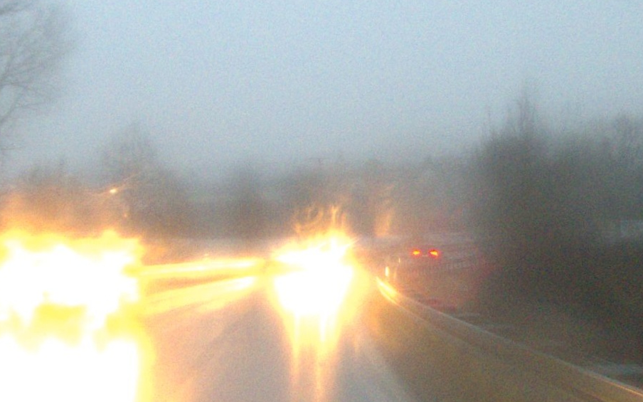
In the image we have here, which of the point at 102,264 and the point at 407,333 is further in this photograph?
the point at 407,333

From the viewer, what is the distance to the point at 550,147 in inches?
1526

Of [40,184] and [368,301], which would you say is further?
[40,184]

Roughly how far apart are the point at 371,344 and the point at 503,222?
2132 cm

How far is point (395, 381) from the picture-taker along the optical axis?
1351 centimetres

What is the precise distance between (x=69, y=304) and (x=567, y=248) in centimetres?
1548

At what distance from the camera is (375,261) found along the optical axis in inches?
993

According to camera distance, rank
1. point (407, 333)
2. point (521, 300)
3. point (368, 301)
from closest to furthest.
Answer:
point (407, 333) < point (368, 301) < point (521, 300)

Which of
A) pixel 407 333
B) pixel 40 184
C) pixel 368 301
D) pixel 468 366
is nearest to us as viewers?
pixel 468 366

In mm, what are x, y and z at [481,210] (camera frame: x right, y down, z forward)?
(5290, 322, 38623)

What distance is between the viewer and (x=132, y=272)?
1950 centimetres

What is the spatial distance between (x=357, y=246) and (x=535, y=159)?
14872 millimetres

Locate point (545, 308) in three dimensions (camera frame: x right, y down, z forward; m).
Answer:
(5.62, 2.59, 29.20)

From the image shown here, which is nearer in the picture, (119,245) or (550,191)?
(119,245)

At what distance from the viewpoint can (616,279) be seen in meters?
15.8

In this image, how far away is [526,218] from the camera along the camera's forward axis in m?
39.1

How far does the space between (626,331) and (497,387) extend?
3.03 metres

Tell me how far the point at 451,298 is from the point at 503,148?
78.4 ft

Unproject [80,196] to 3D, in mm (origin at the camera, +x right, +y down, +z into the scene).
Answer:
(-10471, -191, 49367)

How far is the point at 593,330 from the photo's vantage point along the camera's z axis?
2946cm

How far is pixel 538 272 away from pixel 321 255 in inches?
1360

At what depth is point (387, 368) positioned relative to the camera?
578 inches

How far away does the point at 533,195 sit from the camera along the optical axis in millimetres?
39299
